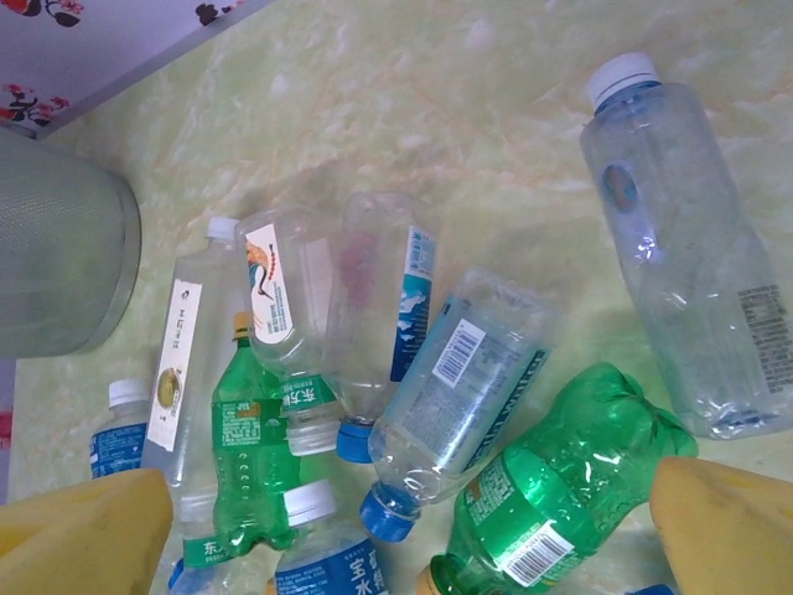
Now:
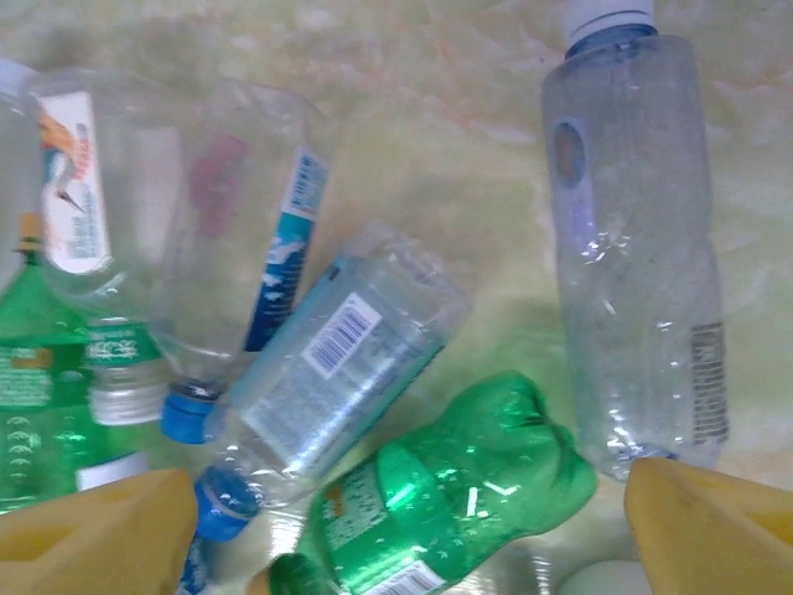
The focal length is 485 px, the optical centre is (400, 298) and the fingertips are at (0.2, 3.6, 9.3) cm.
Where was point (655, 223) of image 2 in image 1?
[685, 219]
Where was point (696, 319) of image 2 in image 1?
[741, 285]
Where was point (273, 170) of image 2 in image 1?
[395, 247]
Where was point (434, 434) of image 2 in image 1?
[546, 425]
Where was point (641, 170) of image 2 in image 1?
[667, 184]
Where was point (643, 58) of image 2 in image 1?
[650, 105]
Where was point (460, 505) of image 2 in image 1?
[576, 477]
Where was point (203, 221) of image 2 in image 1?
[352, 293]
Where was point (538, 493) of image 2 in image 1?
[643, 459]
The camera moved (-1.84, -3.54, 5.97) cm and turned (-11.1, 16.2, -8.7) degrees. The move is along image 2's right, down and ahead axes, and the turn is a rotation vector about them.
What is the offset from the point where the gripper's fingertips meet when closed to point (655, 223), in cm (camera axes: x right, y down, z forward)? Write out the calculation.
Match in image 1: (685, 219)
Lens distortion: small
With the camera's turn undone = (685, 219) rotated by (11.1, -16.2, 8.7) degrees = (545, 165)
Disparity in x = 545 − 655 = -110 px
Pixels from centre = 545 − 400 = 145 px
Depth = (focal length × move right − pixels from centre × move ahead) / disparity = (485 × (-1.84) − 145 × 5.97) / (-110) = (-892.4 − 865.65) / (-110) = -1758.05 / (-110) = 16.0 cm
Right of the camera = (x − centre x) × depth / focal length = (655 − 400) × 16.0 / 485 = 8.4 cm
Down from the camera = (y − centre y) × depth / focal length = (223 − 298) × 16.0 / 485 = -2.5 cm
From the fingertips = (right, down, depth) − fingertips = (8.4, -2.5, 16.0) − (0.2, 3.6, 9.3) = (8.2, -6.1, 6.7) cm
Between the fingers? no
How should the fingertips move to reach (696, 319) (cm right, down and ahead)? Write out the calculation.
Match in image 1: (741, 285)
Lens distortion: small
With the camera's turn undone = (741, 285) rotated by (11.1, -16.2, 8.7) degrees = (574, 234)
Disparity in x = 574 − 696 = -122 px
Pixels from centre = 574 − 400 = 174 px
Depth = (focal length × move right − pixels from centre × move ahead) / disparity = (485 × (-1.84) − 174 × 5.97) / (-122) = (-892.4 − 1038.78) / (-122) = -1931.18 / (-122) = 15.8 cm
Right of the camera ≈ 9.8 cm
Down from the camera ≈ 0.7 cm
From the fingertips = (right, down, depth) − fingertips = (9.8, 0.7, 15.8) − (0.2, 3.6, 9.3) = (9.6, -2.9, 6.5) cm
Between the fingers? no
